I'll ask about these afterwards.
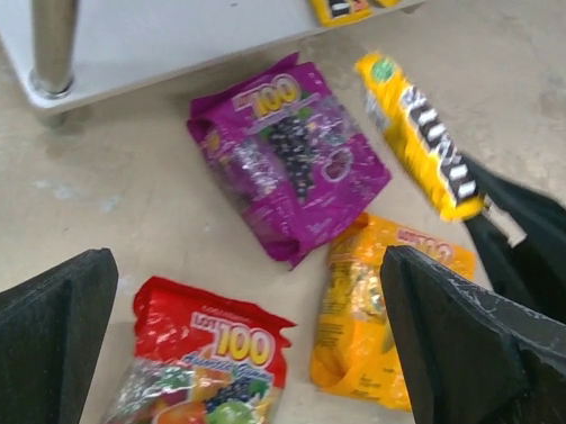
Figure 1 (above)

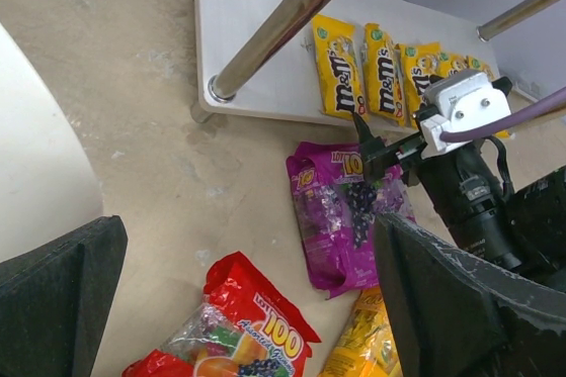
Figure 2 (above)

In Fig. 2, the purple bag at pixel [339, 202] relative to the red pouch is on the right.
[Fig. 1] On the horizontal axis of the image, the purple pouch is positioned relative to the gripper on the right.
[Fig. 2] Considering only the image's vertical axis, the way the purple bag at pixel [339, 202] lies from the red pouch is up.
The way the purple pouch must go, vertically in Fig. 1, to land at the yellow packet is down.
